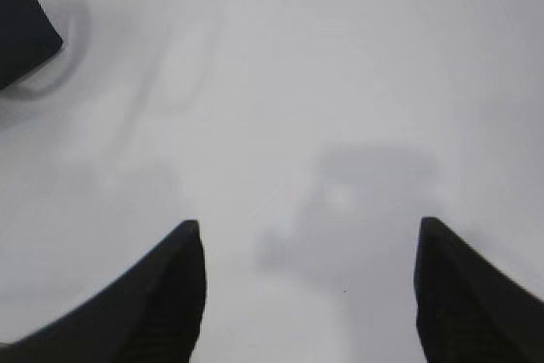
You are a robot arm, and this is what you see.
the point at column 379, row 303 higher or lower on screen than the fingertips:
lower
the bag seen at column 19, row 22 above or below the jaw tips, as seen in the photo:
above
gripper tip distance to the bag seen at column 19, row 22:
414 mm
